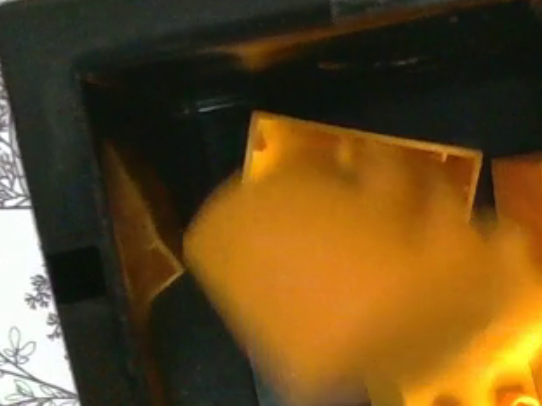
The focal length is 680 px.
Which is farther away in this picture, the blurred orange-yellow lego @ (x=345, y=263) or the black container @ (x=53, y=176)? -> the blurred orange-yellow lego
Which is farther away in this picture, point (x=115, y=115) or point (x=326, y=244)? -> point (x=326, y=244)
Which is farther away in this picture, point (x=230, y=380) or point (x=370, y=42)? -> point (x=230, y=380)
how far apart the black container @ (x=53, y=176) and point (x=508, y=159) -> 4 inches
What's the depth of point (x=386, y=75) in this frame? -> 6 inches
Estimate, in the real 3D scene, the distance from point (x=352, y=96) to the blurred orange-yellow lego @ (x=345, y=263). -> 2 inches
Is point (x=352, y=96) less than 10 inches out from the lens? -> yes
